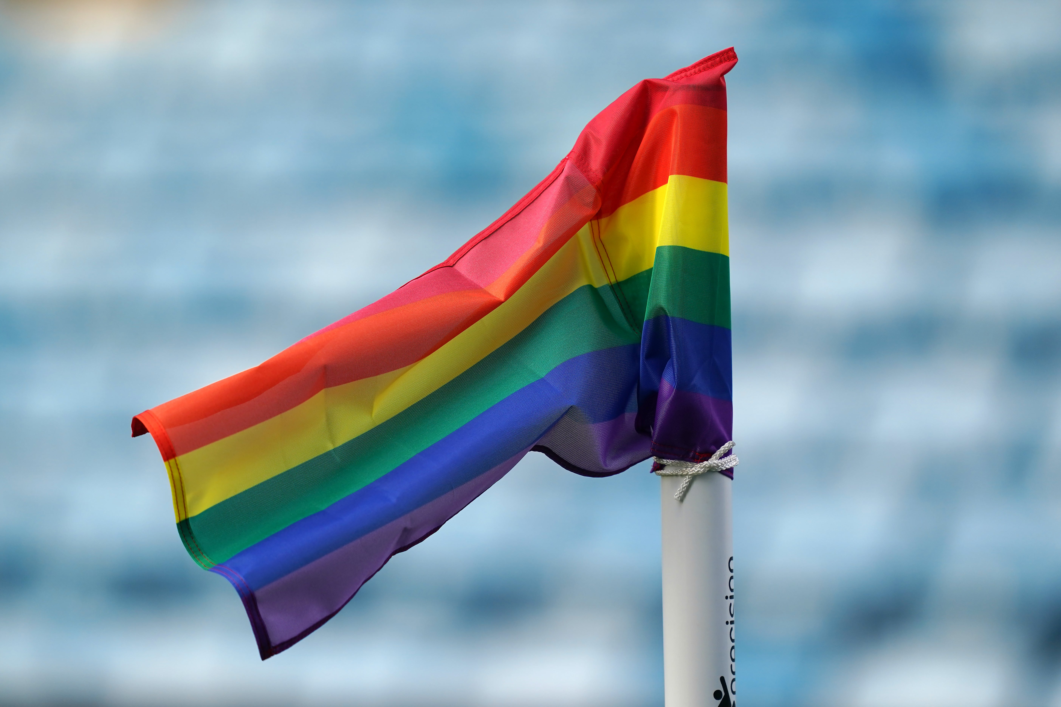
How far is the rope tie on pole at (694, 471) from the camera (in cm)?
857.3
